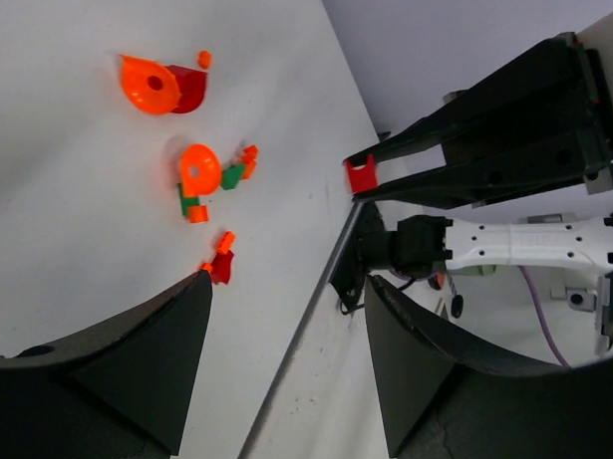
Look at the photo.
The scene depth at pixel x=204, y=74 is 35 cm.
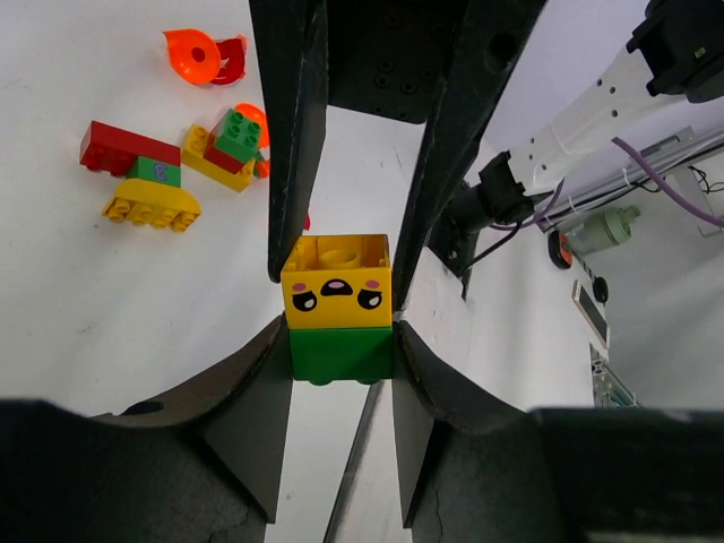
The scene depth at pixel x=177, y=524 is 6 cm.
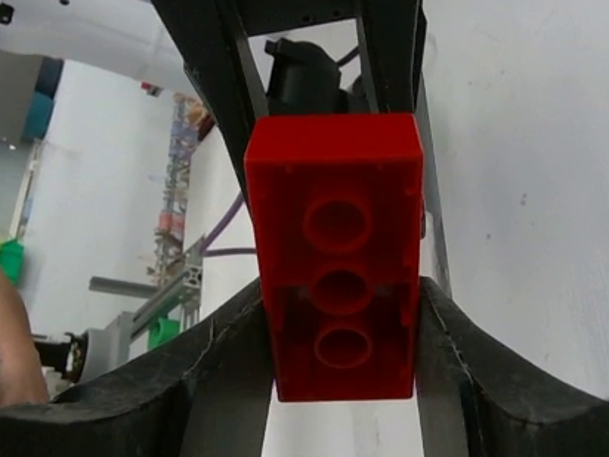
The scene depth at pixel x=565, y=210 is 38 cm.
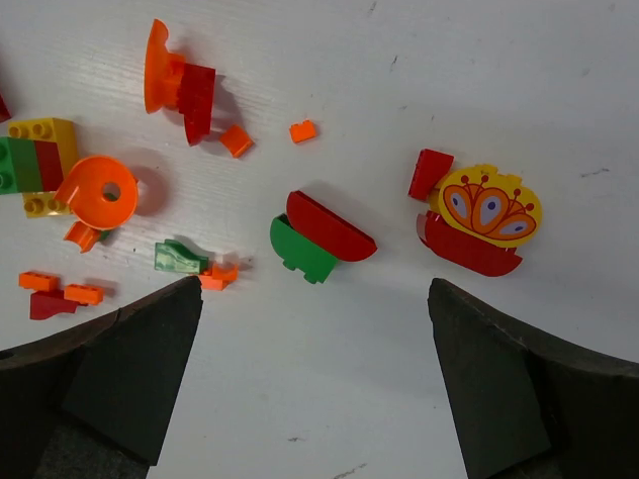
The scene depth at pixel x=259, y=208 is 28 cm.
